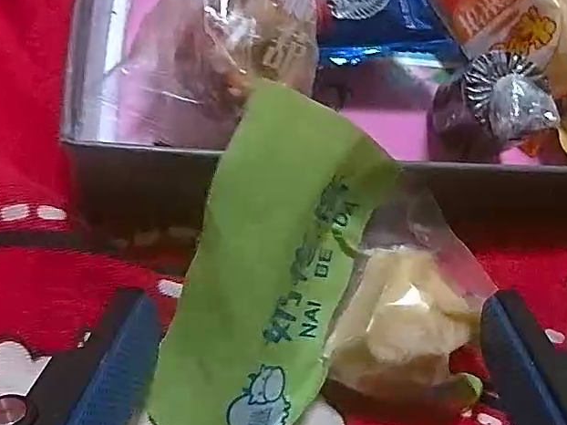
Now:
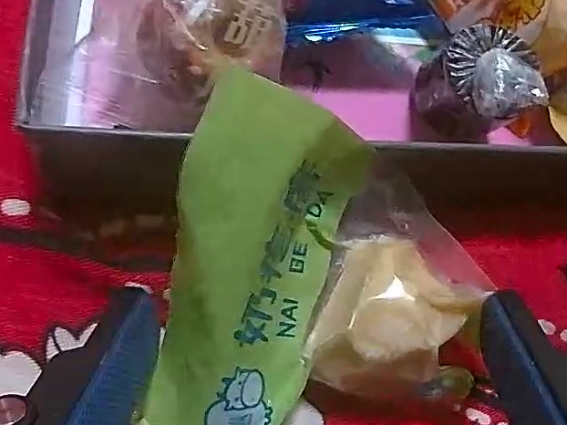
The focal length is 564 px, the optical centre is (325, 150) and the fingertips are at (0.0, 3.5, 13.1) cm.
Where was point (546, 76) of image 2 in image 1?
[556, 99]
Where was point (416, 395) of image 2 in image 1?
[427, 398]
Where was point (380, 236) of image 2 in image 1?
[400, 247]
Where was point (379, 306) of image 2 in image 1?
[396, 312]
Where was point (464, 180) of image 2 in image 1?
[475, 196]
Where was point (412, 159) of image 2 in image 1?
[431, 176]
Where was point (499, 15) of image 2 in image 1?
[513, 41]
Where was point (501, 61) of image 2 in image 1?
[517, 86]
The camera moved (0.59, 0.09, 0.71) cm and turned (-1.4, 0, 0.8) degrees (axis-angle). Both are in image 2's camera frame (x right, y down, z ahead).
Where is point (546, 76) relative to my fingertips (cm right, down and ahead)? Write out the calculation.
In image 1: (556, 99)
Lens distortion: significant, but it mostly cancels in the depth
Without the rotation = (556, 99) rotated by (1.4, 0, -0.8) degrees = (556, 82)
Disparity in x = 556 - 546 = 10 px
Pixels from centre = 556 - 325 = 231 px
Depth = (focal length * move right - pixels from centre * move ahead) / disparity = (564 * 0.59 - 231 * 0.71) / 10 = (332.76 - 164.01) / 10 = 168.75 / 10 = 16.9 cm
Right of the camera ~ 7.0 cm
Down from the camera ~ -2.4 cm
Offset = (right, down, depth) - fingertips = (7.0, -2.4, 16.9) - (0.0, 3.5, 13.1) = (7.0, -5.9, 3.8) cm
If I closed now, would that point be between the fingertips? no
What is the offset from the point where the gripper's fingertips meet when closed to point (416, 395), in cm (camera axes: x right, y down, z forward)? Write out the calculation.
In image 1: (427, 398)
Lens distortion: too large to triangulate
Depth by eye ~ 11.5 cm
Right of the camera ~ 2.0 cm
Down from the camera ~ 5.4 cm
Offset = (right, down, depth) - fingertips = (2.0, 5.4, 11.5) - (0.0, 3.5, 13.1) = (2.0, 1.9, -1.6) cm
If I closed now, would that point be between the fingertips? maybe
